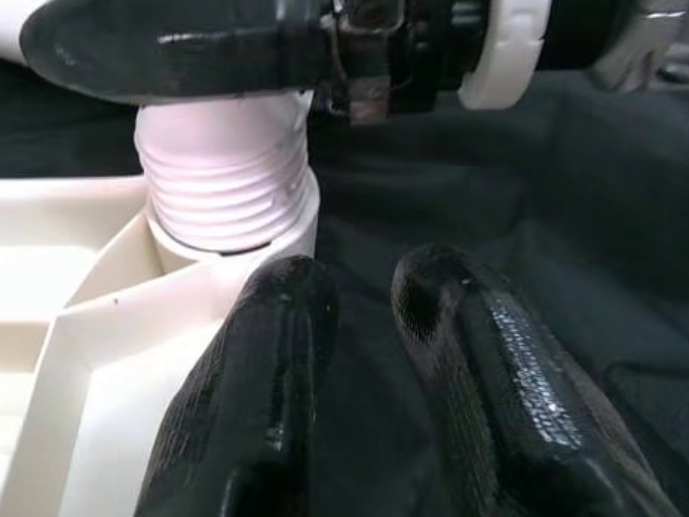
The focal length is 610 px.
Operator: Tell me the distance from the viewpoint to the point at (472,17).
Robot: Close to 11.6 centimeters.
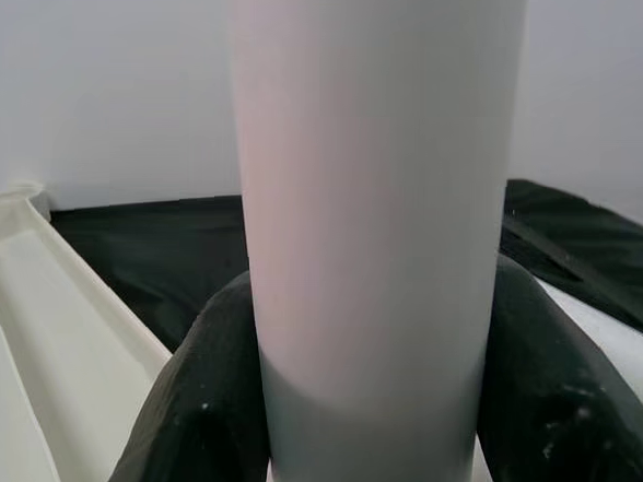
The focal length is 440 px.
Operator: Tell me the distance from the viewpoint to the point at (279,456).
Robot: Close to 6.9 centimeters.
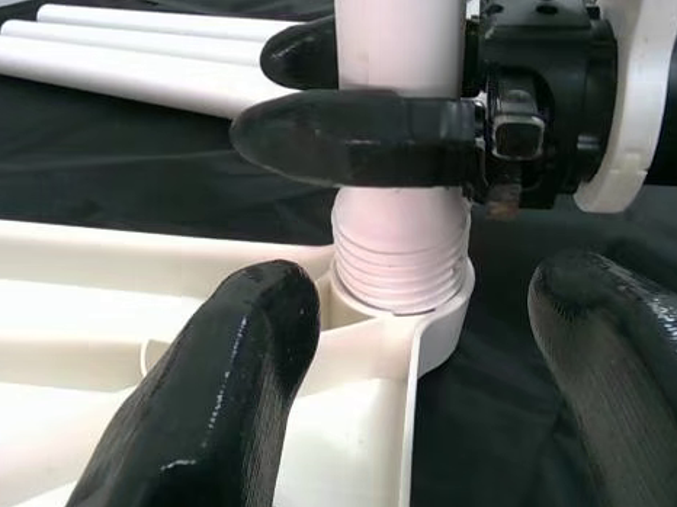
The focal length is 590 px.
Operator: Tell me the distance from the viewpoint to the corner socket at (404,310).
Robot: Close to 20.6 centimeters.
